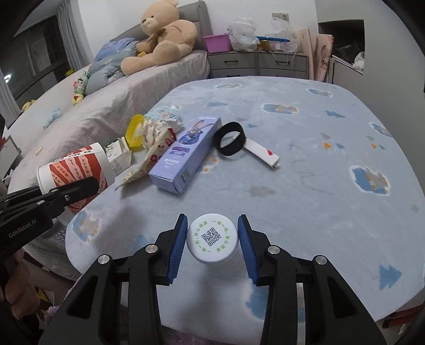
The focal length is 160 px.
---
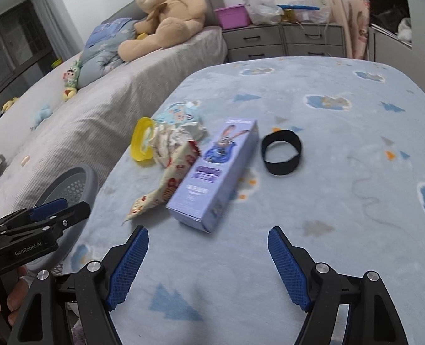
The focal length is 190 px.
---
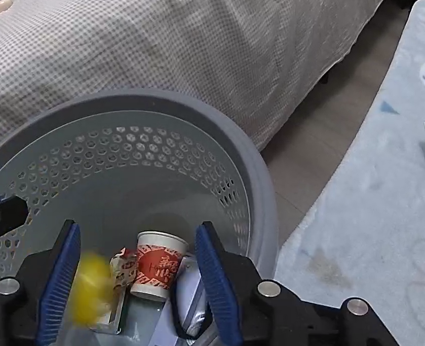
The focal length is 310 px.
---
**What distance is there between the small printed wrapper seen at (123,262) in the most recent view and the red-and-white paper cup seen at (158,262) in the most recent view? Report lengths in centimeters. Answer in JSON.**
{"value_cm": 4.6}

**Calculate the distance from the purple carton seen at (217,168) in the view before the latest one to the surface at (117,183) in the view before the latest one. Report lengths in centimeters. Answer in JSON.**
{"value_cm": 18.7}

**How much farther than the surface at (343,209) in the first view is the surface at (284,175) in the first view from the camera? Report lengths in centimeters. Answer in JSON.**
{"value_cm": 5.3}

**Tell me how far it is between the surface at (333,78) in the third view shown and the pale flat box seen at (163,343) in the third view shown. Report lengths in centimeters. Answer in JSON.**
{"value_cm": 87.2}

